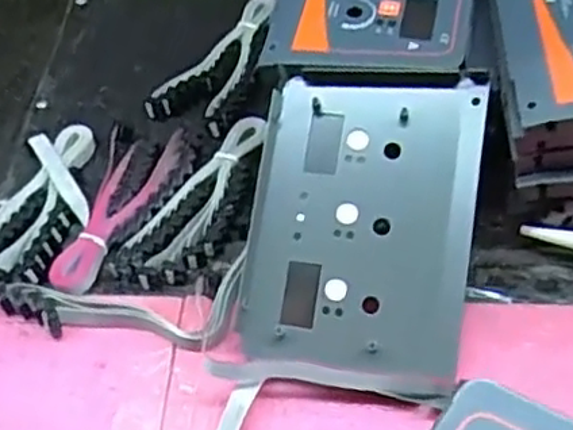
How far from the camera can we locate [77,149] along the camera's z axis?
607 mm

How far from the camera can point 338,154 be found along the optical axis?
0.501m

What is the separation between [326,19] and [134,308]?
0.222m

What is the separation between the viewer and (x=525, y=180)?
1.602 feet

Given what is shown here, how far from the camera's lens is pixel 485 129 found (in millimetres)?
493

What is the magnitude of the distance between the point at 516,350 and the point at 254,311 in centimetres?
15.7

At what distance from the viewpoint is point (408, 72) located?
1.650ft

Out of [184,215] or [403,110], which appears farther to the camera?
[184,215]

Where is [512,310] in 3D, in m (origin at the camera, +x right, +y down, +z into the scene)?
(0.139, 0.058, 0.496)

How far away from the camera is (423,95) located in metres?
0.499

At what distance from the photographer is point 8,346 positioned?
0.507 metres

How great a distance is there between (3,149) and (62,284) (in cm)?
15.9

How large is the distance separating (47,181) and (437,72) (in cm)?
28.1

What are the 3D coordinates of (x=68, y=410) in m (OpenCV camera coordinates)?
(-0.127, 0.114, 0.478)

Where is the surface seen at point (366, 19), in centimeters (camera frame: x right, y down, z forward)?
(5.2, -12.6, 52.3)

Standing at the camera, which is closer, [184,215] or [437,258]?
[437,258]

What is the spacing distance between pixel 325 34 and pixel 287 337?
0.191 meters

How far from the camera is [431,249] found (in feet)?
1.574

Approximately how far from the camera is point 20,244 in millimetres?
546

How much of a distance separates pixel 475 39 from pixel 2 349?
357 mm
